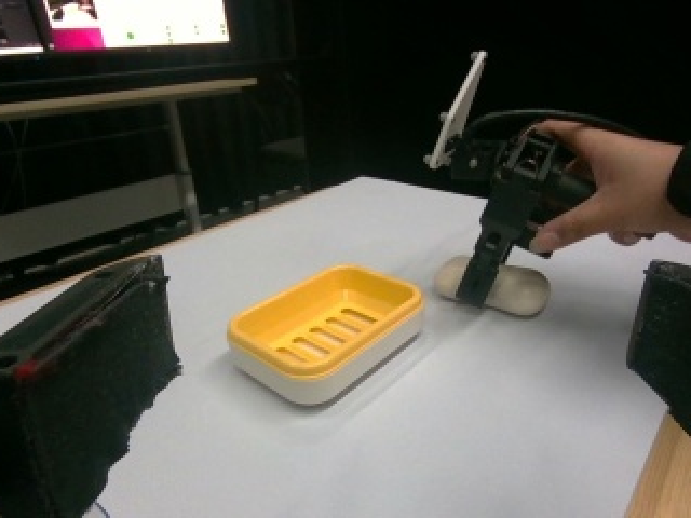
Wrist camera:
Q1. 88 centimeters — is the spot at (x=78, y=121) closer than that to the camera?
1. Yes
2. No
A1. 2

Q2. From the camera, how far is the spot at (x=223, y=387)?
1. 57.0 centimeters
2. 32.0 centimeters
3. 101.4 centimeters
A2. 2

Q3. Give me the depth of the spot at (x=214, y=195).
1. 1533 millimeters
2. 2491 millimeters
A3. 2

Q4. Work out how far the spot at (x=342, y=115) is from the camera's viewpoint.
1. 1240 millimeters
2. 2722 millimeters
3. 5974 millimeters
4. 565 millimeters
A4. 1

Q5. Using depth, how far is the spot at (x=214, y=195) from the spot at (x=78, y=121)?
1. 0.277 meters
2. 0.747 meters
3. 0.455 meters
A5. 2

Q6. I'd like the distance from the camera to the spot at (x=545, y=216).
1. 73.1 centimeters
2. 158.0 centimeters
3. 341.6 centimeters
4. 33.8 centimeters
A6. 4

